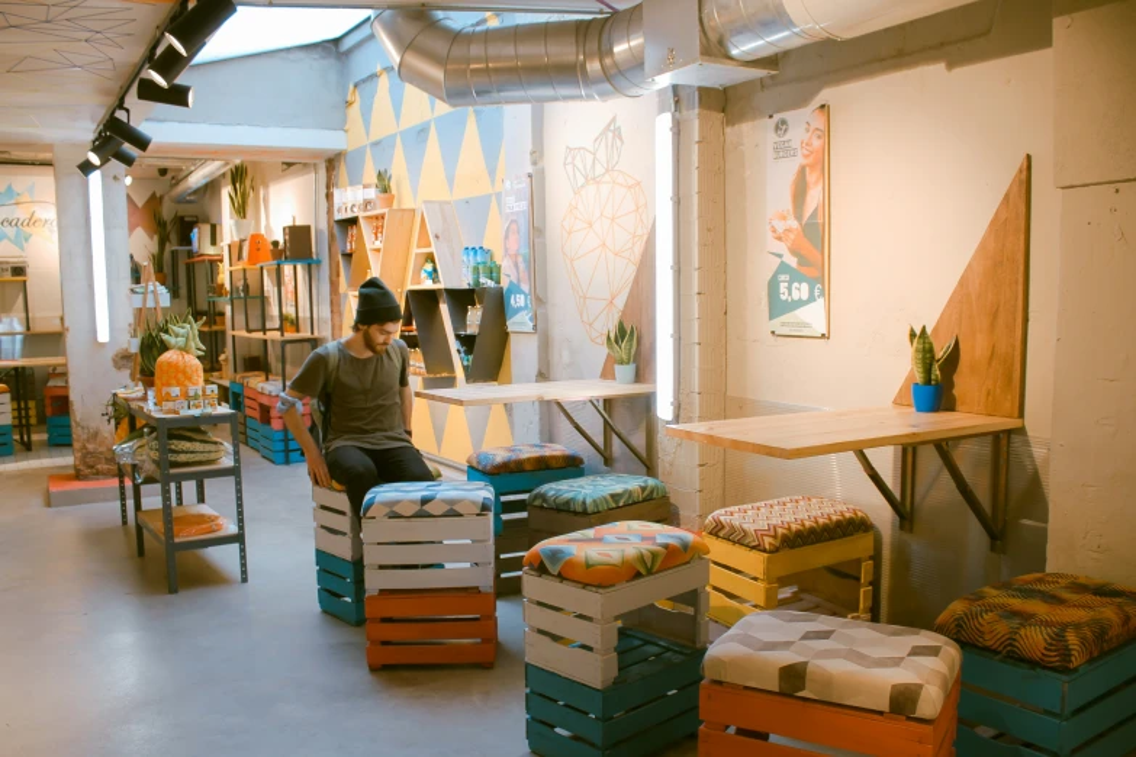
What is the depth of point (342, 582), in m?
4.113
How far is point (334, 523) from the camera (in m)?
4.105
